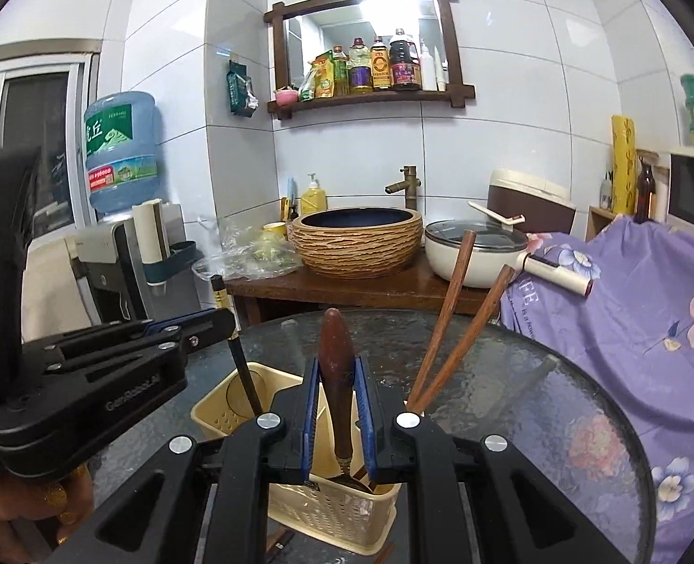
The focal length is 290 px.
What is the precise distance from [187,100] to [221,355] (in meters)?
0.783

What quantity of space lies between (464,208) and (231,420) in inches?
40.27

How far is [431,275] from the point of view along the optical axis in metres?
0.773

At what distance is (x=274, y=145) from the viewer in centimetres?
108.3

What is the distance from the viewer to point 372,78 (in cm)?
81.9

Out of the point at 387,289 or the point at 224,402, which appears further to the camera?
the point at 387,289

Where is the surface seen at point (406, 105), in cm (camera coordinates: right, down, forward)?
(22.0, -63.9, 89.5)

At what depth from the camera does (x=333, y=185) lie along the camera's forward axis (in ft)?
3.578

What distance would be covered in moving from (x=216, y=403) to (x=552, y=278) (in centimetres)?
65.9

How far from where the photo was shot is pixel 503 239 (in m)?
0.629

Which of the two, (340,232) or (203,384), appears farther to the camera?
(340,232)

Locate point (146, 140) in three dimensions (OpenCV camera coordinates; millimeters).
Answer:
(-617, -448, 668)

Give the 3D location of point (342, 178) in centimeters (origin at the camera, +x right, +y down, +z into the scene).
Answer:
(-1.4, -39.7, 107.0)

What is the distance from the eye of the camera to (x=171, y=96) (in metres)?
0.684

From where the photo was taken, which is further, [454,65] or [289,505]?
[454,65]

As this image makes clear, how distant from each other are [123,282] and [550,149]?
1483 millimetres

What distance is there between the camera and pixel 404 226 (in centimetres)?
71.7

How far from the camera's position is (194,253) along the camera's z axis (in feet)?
2.679

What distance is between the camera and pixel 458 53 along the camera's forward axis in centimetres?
73.2

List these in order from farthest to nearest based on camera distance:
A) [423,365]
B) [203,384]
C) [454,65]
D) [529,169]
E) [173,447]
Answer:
[529,169] > [454,65] > [203,384] > [423,365] > [173,447]

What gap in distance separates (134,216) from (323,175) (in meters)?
0.710

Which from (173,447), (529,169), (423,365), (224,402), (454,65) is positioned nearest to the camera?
(173,447)

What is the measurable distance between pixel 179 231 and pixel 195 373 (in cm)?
60.3
